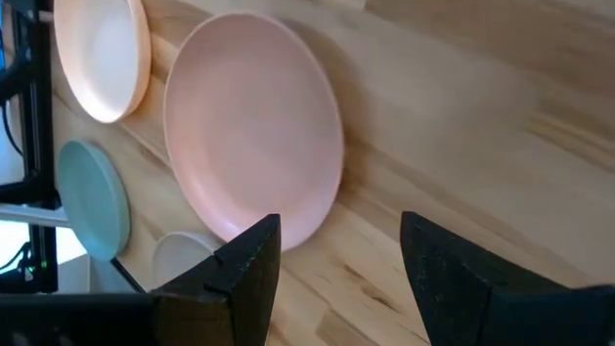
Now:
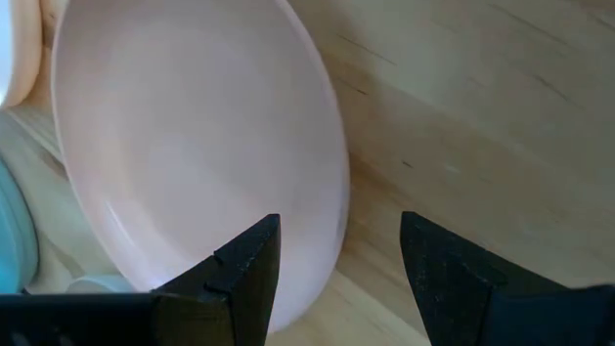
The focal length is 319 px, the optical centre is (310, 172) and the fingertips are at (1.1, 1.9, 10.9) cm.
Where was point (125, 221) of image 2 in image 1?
[207, 187]
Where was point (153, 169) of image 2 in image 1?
[226, 151]
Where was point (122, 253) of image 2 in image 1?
[205, 208]
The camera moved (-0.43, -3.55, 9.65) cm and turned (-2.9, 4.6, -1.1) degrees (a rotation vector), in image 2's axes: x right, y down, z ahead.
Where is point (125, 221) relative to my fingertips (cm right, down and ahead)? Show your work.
Match in image 1: (207, 187)
Lens distortion: small
Without the rotation = (207, 187) rotated by (2.9, -4.6, 1.1) degrees = (178, 169)
Disparity in x = 178 - 125 = 53 px
Pixels from centre = 178 - 310 = -132 px
Depth = (focal length * move right - pixels from centre * move ahead) / disparity = (319 * (-0.43) - (-132) * 9.65) / 53 = (-137.17 - (-1273.8)) / 53 = 1136.63 / 53 = 21.4 cm
Right of the camera ≈ -12.6 cm
Down from the camera ≈ 3.3 cm
From the fingertips = (right, down, depth) - fingertips = (-12.6, 3.3, 21.4) - (1.1, 1.9, 10.9) = (-13.7, 1.4, 10.5) cm
Between the fingers? no
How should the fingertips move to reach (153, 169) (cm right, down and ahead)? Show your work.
Match in image 1: (226, 151)
Lens distortion: small
Without the rotation = (226, 151) rotated by (2.9, -4.6, 1.1) degrees = (198, 132)
Disparity in x = 198 - 153 = 45 px
Pixels from centre = 198 - 310 = -112 px
Depth = (focal length * move right - pixels from centre * move ahead) / disparity = (319 * (-0.43) - (-112) * 9.65) / 45 = (-137.17 - (-1080.8)) / 45 = 943.63 / 45 = 21.0 cm
Right of the camera ≈ -10.5 cm
Down from the camera ≈ -0.2 cm
From the fingertips = (right, down, depth) - fingertips = (-10.5, -0.2, 21.0) - (1.1, 1.9, 10.9) = (-11.6, -2.1, 10.1) cm
Between the fingers? no
